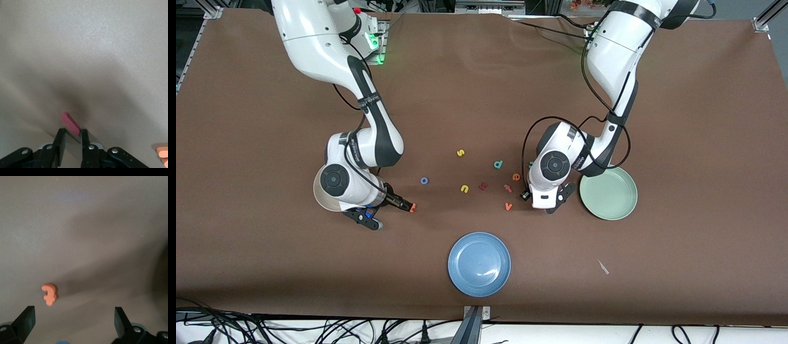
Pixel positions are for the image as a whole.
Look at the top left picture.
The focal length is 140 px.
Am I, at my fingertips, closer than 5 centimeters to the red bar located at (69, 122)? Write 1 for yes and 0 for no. 1
